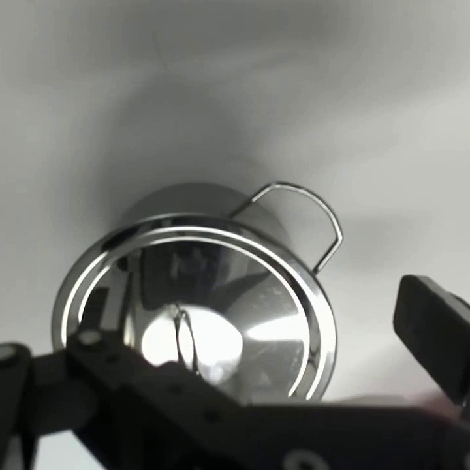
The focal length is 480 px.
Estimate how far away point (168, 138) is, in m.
0.212
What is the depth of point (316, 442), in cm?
7.9
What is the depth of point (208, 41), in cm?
19.6
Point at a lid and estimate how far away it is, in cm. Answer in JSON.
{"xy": [188, 282], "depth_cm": 16.1}
